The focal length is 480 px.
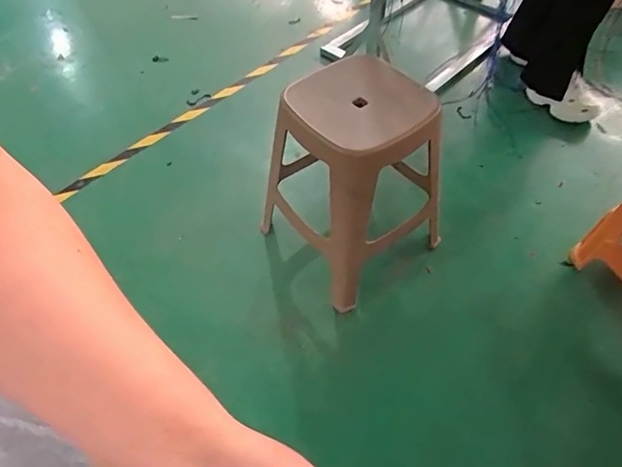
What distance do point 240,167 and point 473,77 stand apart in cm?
83.6

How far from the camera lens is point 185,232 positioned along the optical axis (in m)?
1.44

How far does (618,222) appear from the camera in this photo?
110.4cm

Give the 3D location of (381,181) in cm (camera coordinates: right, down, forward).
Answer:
(19.4, -14.3, 132.6)

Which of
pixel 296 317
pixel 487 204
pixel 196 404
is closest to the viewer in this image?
pixel 196 404

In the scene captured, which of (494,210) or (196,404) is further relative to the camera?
(494,210)

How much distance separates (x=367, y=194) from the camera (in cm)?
98.7

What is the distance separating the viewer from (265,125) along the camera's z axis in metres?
1.47

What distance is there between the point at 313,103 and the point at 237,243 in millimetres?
504

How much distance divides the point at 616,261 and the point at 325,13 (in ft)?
5.16

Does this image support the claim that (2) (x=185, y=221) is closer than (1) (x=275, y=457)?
No

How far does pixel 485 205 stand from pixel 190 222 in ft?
2.82

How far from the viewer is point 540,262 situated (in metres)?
1.28

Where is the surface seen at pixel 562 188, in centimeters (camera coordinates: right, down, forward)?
(74.7, -13.3, 143.2)

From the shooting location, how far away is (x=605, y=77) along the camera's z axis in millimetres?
1625

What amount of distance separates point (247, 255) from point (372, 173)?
1.757 ft

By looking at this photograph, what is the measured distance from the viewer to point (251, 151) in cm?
145.9

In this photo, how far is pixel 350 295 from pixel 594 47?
1.12 metres

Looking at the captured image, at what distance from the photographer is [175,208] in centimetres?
148.1

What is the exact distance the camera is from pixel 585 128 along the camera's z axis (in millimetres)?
1554

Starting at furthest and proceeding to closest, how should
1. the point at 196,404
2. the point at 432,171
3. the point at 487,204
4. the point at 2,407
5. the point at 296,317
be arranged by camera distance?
the point at 487,204 → the point at 296,317 → the point at 432,171 → the point at 2,407 → the point at 196,404

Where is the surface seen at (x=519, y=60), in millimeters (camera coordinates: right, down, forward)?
(696, -579, 1611)

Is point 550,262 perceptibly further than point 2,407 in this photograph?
Yes
